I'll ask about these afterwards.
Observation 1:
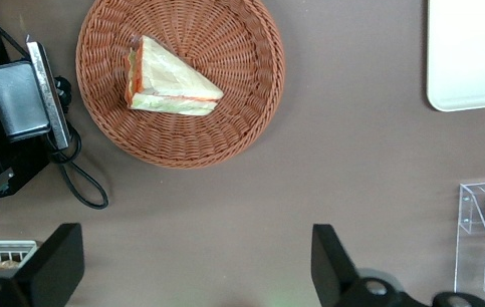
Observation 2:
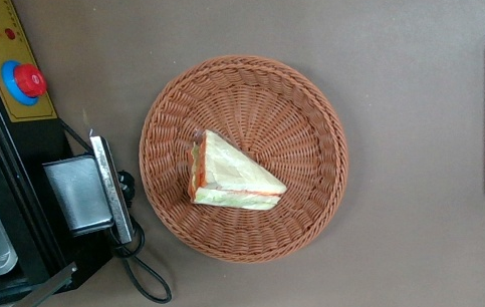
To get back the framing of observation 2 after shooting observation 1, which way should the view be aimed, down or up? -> up
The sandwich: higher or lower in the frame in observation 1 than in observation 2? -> higher
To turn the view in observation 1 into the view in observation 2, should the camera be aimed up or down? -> up
